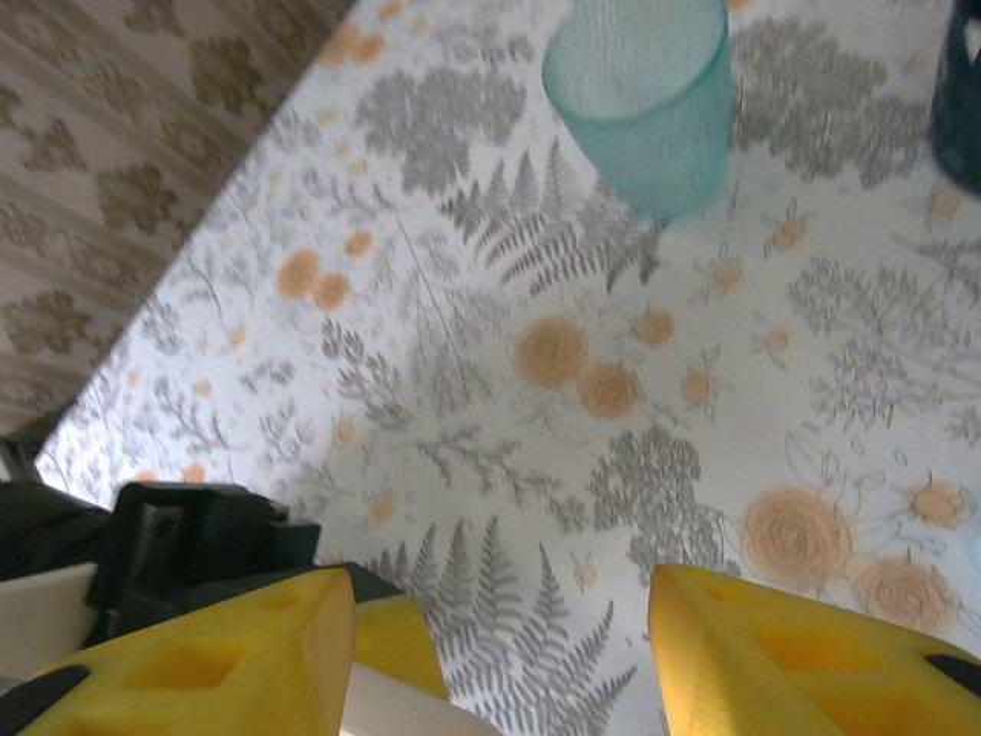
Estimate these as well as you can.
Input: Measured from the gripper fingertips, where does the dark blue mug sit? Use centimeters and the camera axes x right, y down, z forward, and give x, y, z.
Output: (18.2, -13.5, 14.3)
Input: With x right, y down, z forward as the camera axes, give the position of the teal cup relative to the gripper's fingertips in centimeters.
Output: (6.2, -17.0, 17.5)
